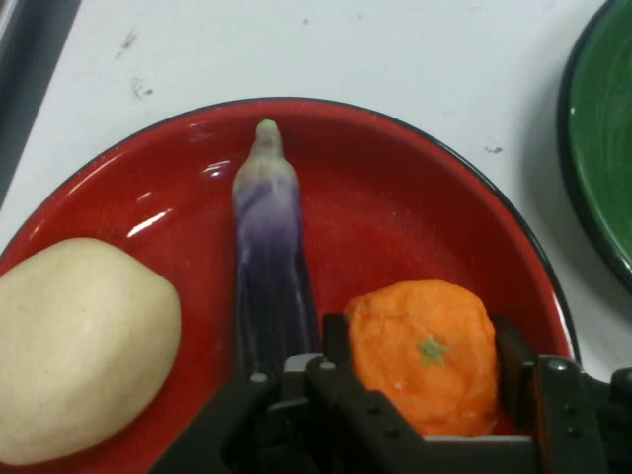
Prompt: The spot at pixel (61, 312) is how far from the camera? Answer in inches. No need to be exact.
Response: Its depth is about 8 in.

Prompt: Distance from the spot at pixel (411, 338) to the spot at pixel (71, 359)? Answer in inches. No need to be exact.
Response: About 5 in apart.

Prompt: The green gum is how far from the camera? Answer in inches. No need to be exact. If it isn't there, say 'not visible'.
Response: not visible

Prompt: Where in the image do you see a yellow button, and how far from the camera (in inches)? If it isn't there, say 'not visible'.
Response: not visible

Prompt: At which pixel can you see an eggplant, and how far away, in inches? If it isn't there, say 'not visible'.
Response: (269, 268), 9 in

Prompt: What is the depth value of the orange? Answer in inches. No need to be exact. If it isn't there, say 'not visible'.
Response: Somewhere near 6 in.

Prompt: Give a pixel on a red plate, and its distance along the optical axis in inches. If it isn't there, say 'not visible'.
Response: (415, 197), 10 in

